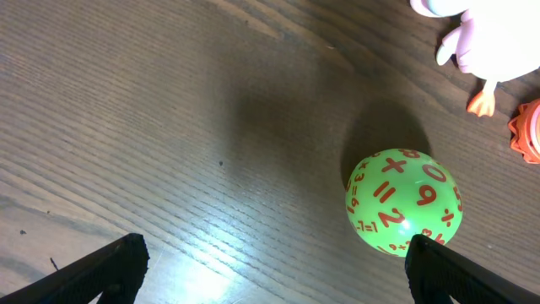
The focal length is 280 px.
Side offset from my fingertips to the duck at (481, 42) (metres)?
Right: 0.137 metres.
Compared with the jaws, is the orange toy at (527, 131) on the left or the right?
Right.
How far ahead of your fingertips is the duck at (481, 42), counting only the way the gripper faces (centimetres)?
12.0 centimetres.
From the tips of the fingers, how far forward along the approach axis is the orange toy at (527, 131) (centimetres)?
11.0 centimetres.
